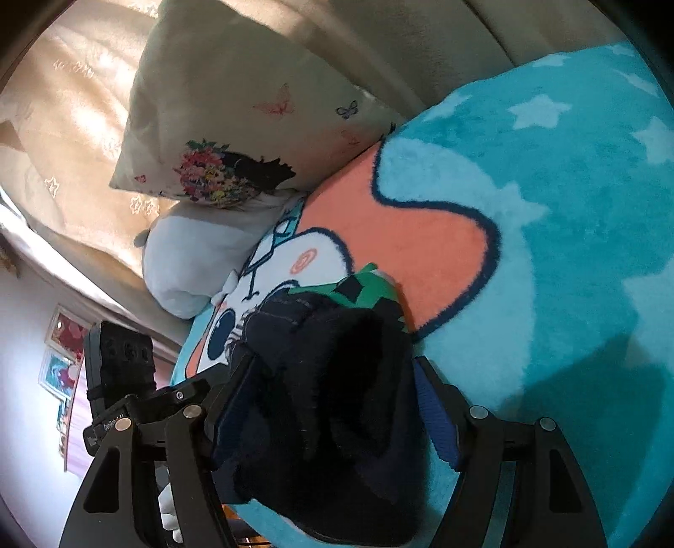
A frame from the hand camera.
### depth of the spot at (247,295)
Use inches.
Depth: 13.7 inches.

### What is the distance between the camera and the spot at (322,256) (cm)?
It's roughly 23.4 centimetres from the lens.

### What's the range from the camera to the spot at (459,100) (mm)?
I'd say 181 millimetres.

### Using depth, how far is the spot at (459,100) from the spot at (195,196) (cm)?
35.7 centimetres

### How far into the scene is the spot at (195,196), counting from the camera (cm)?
It's 32.1 centimetres away.

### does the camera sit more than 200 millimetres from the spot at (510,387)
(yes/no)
no

